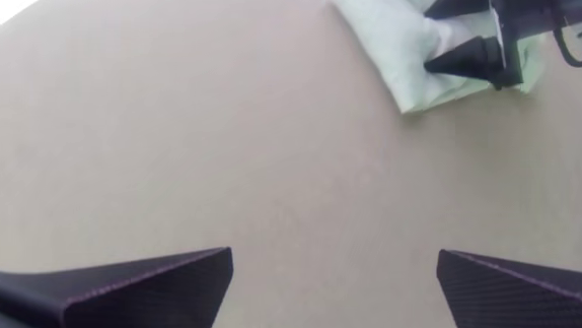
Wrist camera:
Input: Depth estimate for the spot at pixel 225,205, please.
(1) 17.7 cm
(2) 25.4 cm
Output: 2
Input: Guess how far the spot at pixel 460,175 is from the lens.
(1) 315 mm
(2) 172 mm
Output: 1
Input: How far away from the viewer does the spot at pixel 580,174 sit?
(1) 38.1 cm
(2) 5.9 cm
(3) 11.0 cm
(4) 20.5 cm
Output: 1
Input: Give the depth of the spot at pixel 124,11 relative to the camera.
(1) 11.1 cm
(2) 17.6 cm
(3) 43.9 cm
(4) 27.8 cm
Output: 4
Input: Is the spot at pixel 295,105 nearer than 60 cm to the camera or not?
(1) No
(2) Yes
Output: 2
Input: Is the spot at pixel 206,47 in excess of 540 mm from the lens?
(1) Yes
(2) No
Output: 2
